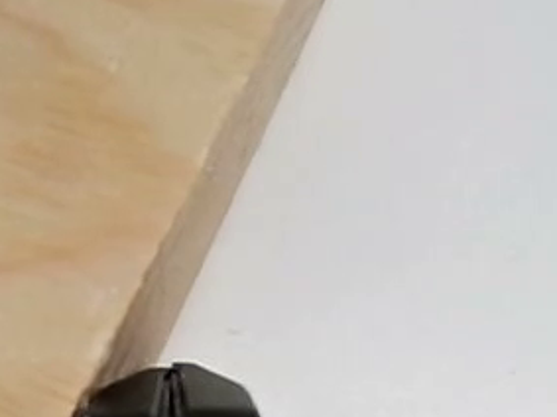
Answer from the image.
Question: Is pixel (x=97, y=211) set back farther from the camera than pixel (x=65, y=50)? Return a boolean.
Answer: False

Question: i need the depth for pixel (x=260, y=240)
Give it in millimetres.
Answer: 134 millimeters.

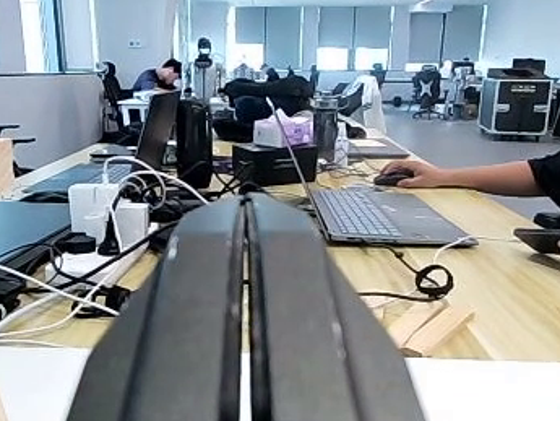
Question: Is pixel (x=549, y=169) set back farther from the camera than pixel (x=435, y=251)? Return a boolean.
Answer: True

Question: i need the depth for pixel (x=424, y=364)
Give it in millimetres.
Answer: 488 millimeters.

